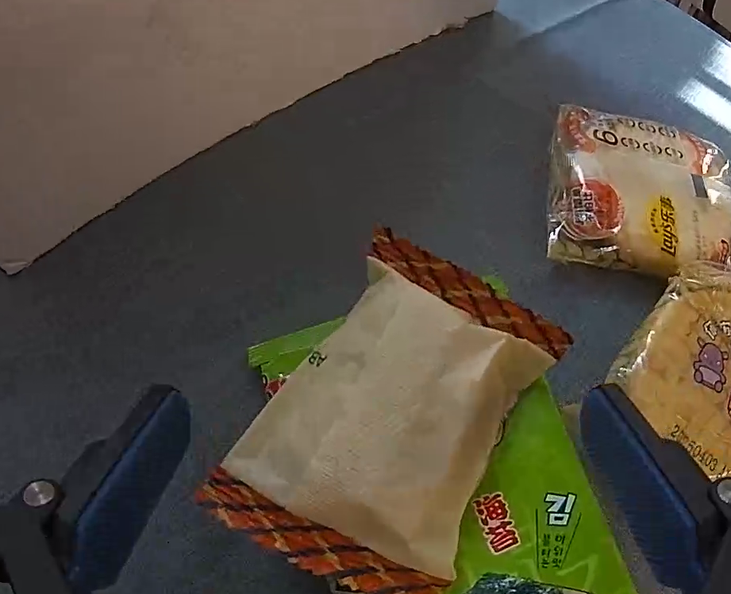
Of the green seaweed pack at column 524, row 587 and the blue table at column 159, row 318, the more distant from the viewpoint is the blue table.
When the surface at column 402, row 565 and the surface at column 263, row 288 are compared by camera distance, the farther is the surface at column 263, row 288.
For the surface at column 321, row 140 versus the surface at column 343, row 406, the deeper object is the surface at column 321, row 140.
